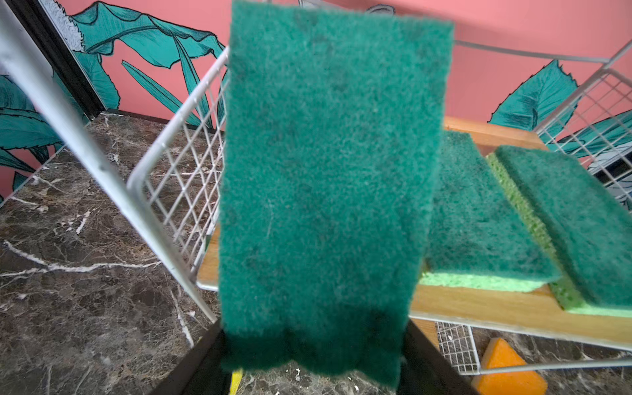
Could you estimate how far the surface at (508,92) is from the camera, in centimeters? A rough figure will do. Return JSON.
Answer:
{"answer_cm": 44}
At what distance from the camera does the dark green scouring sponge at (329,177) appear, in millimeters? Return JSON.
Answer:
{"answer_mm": 66}
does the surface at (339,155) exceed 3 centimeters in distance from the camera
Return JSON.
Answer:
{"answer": true}
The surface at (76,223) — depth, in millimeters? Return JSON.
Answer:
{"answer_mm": 356}
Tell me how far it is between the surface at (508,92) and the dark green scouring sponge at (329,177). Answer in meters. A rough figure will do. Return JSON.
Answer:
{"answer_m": 0.55}
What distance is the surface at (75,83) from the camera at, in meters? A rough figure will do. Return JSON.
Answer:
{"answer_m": 0.46}
